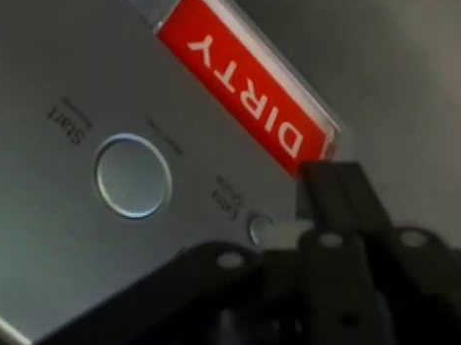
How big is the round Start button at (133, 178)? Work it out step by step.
Real span ≈ 2.2 cm
Opposite edges: (112, 136), (151, 215)
Span in pixels = √((151 - 112)² + (215 - 136)²) = 88 px
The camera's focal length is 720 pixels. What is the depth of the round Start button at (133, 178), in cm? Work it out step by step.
Distance = focal length · real span / span in pixels = 720 · 2.2 / 88 = 18.0 cm
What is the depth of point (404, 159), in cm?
101.4
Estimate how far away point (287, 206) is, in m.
0.218
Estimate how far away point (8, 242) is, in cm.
15.9
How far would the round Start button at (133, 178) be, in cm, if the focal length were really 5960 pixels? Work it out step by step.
Distance = focal length · real span / span in pixels = 5960 · 2.2 / 88 = 149.0 cm
